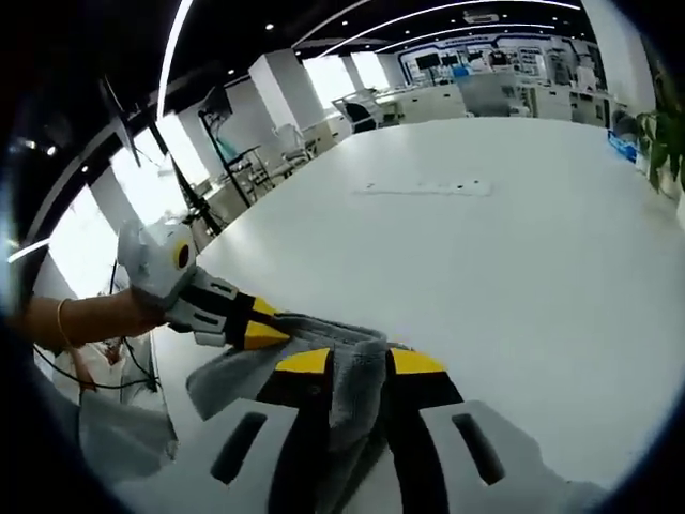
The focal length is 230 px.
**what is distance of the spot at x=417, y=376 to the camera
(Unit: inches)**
3.0 in or so.

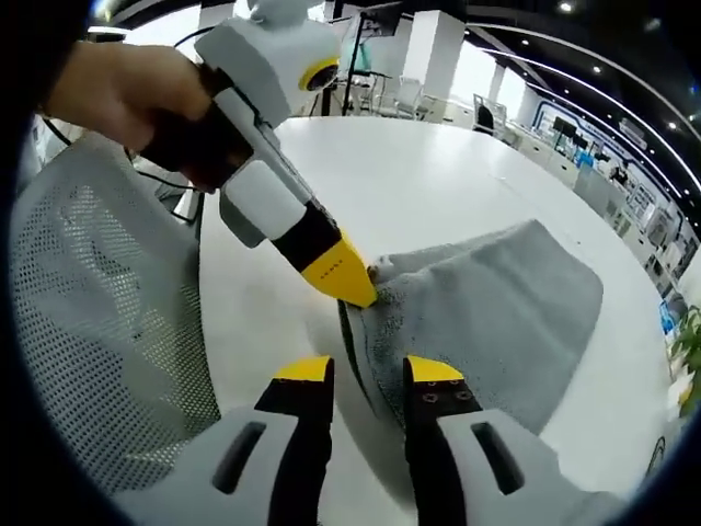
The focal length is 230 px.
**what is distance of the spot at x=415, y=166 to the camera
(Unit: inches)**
15.3 in or so.

